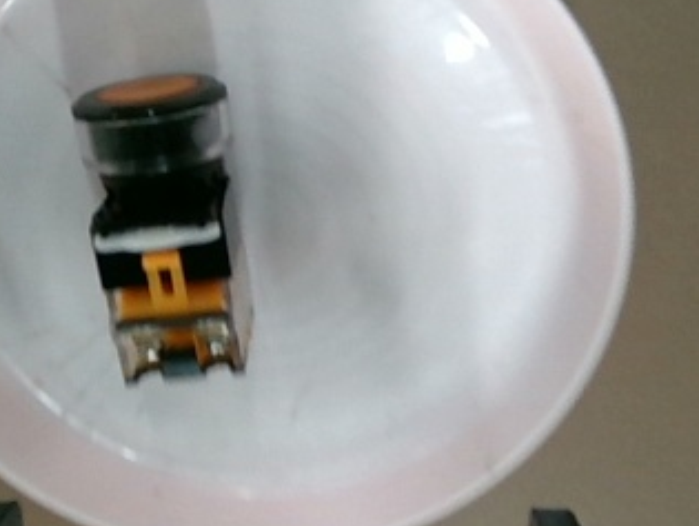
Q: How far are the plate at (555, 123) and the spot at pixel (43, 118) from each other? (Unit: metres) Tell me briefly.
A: Straight line: 0.125 m.
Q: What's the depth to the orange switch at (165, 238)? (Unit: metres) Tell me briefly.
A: I'd say 0.187 m.
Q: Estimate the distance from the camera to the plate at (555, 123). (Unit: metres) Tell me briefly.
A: About 0.207 m from the camera.
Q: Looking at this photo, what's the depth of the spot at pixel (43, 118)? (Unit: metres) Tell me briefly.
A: 0.207 m from the camera.
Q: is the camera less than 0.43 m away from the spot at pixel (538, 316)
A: yes
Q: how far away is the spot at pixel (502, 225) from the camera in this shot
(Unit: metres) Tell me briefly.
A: That's 0.221 m.
